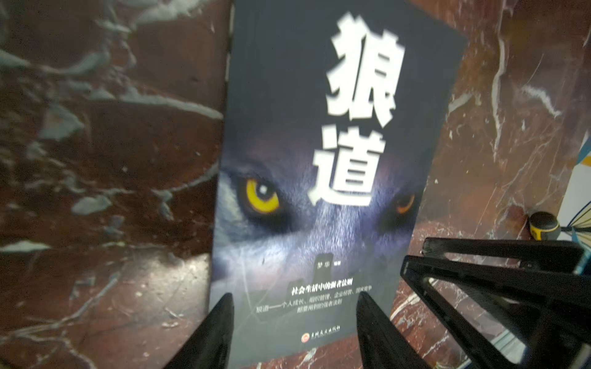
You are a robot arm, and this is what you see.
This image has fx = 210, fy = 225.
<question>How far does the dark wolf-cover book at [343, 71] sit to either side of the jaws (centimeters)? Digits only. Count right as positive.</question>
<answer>2.6</answer>
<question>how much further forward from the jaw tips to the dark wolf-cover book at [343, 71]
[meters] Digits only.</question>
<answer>0.061</answer>
